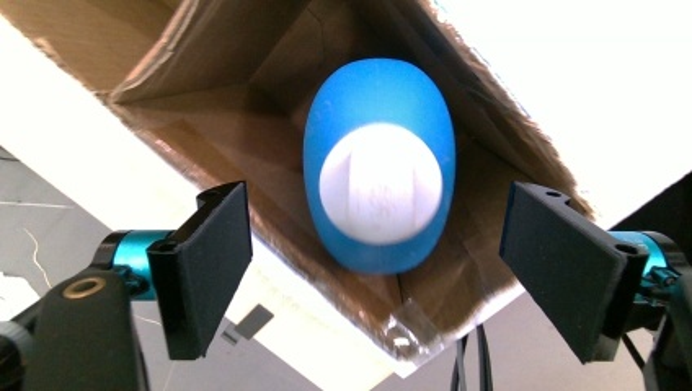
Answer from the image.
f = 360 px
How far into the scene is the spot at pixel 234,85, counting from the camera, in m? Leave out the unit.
0.231
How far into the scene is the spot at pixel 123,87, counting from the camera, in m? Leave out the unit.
0.116
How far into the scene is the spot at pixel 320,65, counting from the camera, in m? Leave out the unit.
0.263
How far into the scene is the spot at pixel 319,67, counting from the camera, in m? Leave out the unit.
0.264
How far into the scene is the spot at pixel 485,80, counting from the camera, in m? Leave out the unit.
0.113
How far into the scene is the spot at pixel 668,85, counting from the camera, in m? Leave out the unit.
0.260
